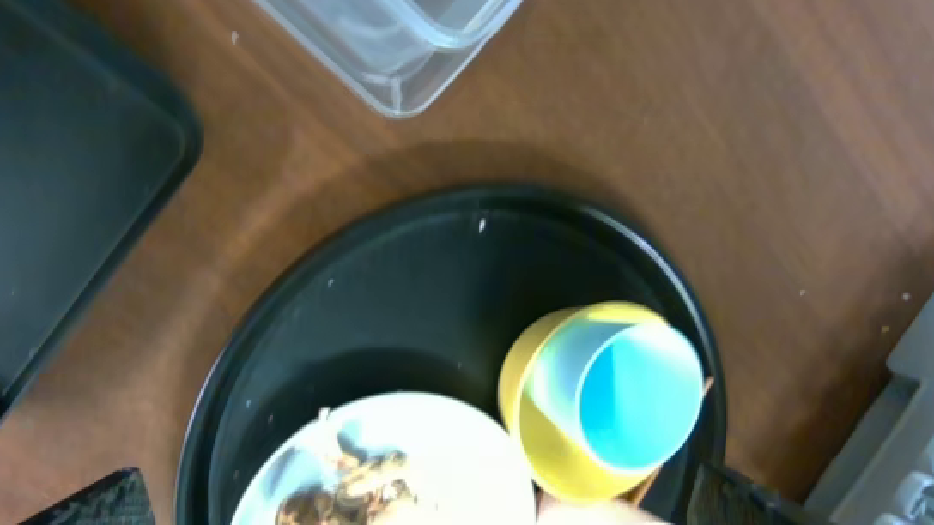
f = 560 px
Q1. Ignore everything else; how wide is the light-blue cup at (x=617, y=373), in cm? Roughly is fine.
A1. It measures about 9 cm.

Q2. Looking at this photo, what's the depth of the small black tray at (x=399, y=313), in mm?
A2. Somewhere near 325 mm.

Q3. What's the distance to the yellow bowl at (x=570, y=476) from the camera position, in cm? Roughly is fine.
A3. Estimated at 33 cm.

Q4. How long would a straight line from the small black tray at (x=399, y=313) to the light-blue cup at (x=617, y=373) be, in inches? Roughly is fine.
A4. It comes to 5 in.

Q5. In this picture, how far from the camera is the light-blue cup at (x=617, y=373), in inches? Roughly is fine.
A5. 13 in or so.

